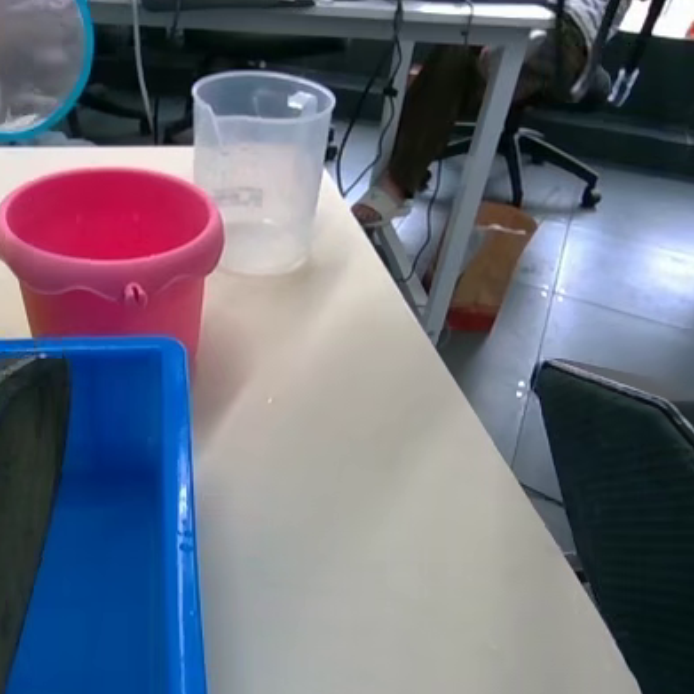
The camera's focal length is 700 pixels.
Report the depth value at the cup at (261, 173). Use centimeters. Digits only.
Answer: 45.1
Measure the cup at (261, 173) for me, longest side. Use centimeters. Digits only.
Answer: 13.7
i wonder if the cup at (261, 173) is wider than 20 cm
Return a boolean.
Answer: false
